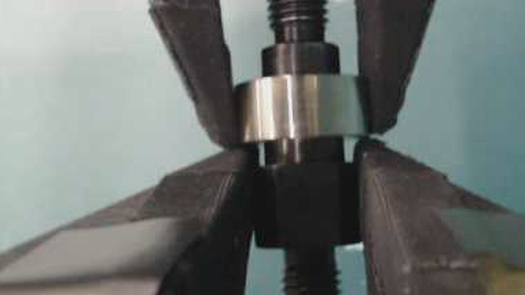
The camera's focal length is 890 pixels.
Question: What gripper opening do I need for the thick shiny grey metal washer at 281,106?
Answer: 0.011 meters

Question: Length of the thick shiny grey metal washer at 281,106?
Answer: 0.022 meters

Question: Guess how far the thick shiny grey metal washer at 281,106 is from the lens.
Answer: 0.155 meters

